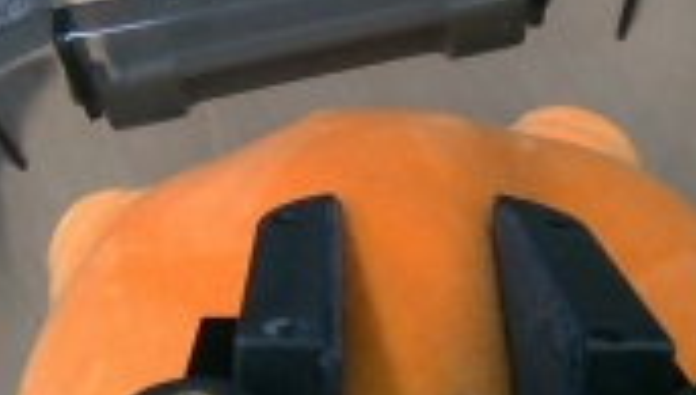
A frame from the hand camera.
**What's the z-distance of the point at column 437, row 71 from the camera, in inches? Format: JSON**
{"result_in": 7.7}

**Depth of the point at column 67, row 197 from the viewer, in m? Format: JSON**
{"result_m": 0.186}

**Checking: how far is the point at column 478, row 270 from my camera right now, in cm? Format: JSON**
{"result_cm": 9.8}

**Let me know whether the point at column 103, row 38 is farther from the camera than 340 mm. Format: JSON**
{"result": false}

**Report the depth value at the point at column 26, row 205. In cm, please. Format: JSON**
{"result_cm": 17.8}

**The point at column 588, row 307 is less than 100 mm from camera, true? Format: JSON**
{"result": true}

